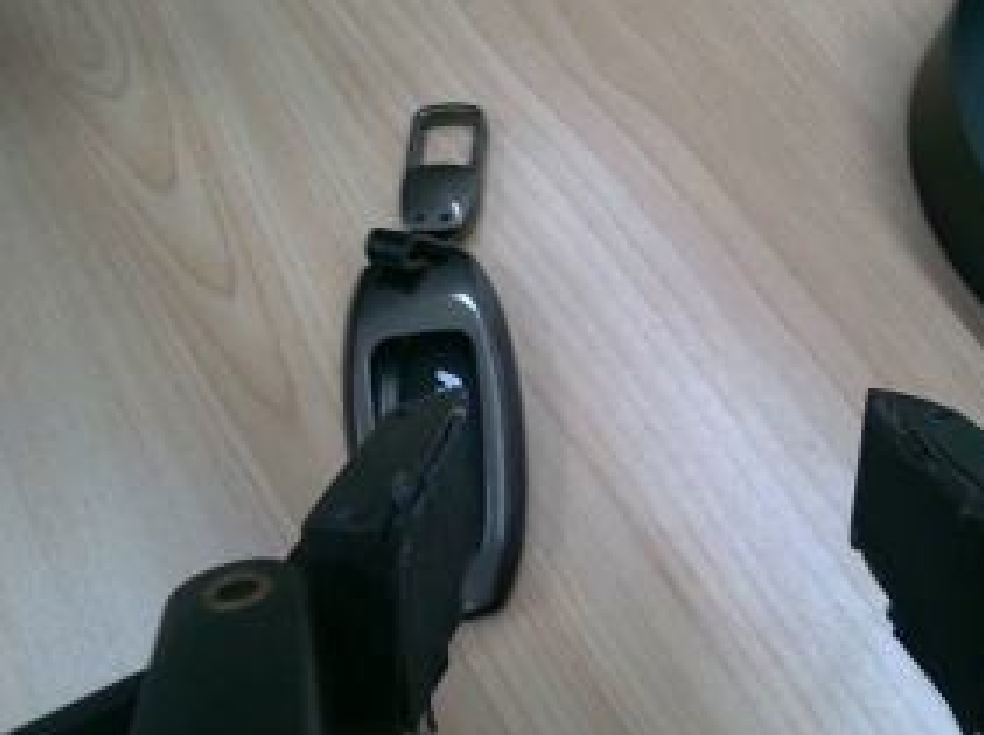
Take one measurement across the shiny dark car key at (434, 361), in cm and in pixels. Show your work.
Actual span: about 3.9 cm
Edges: (347, 368), (514, 356)
Apparent span = sqrt((514 - 347)^2 + (368 - 356)^2) = 167 px
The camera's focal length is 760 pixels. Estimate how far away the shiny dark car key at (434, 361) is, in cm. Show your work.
Distance from the camera = focal length * actual span / apparent span = 760 * 3.9 / 167 = 17.7 cm
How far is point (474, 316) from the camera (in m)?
0.182
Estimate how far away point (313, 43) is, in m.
0.225
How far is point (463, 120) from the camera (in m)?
0.215
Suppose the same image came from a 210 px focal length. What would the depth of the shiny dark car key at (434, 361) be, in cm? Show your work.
Distance from the camera = focal length * actual span / apparent span = 210 * 3.9 / 167 = 4.9 cm
